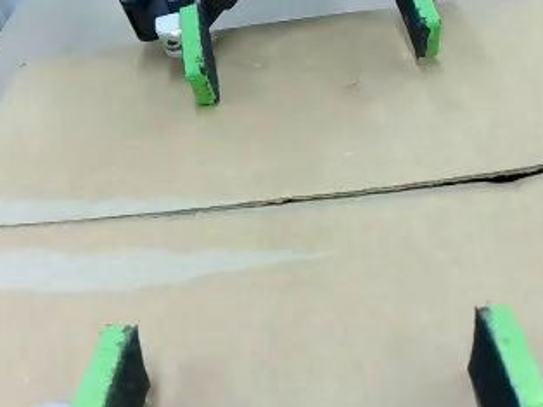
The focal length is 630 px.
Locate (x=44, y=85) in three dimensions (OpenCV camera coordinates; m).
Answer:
(-0.108, -0.054, 0.280)

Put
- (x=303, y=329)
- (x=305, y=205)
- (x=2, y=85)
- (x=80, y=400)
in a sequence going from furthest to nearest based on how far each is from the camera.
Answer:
(x=2, y=85) > (x=305, y=205) > (x=303, y=329) > (x=80, y=400)

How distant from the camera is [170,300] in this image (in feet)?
0.596

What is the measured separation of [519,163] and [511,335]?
99 mm

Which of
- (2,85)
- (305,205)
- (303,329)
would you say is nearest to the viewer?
(303,329)

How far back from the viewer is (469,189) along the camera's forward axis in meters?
0.197

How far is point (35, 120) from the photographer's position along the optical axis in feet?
0.851

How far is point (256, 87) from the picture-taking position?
253 millimetres

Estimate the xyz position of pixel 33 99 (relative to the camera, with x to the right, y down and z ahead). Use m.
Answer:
(-0.110, -0.046, 0.271)

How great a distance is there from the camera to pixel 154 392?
0.156 metres

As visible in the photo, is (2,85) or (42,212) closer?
(42,212)

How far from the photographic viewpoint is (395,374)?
15.1cm

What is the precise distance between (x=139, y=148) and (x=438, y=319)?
13.1 cm

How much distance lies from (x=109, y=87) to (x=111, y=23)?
1.004ft

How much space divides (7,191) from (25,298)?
5.8 cm

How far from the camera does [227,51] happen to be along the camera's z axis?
0.275 meters

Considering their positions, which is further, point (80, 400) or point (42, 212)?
point (42, 212)

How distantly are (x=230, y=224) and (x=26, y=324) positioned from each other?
0.072 metres

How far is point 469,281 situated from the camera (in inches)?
6.66

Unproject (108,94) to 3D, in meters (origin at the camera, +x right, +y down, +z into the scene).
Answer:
(-0.072, -0.047, 0.266)

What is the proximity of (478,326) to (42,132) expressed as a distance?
195mm

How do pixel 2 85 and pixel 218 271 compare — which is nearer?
pixel 218 271

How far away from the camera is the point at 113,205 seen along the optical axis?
21.4cm
